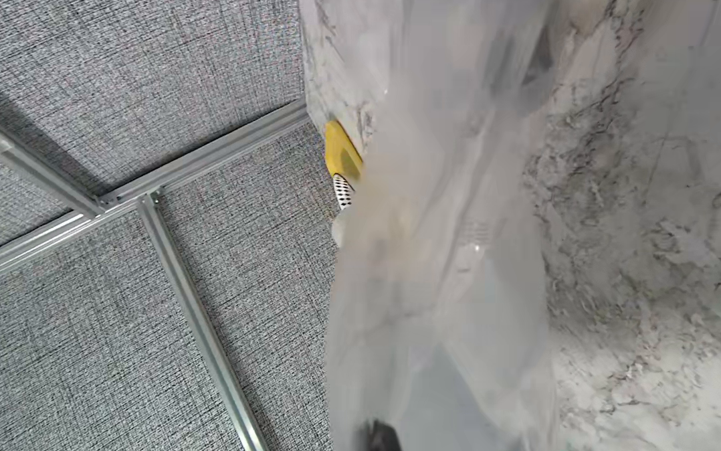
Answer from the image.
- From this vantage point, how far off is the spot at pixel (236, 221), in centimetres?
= 101.1
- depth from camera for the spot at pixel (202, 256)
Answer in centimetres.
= 98.3
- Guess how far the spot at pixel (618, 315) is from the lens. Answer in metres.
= 0.347
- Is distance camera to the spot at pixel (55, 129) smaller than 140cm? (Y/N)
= Y
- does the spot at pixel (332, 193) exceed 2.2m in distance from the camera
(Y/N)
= N
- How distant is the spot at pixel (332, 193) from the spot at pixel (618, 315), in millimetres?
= 754
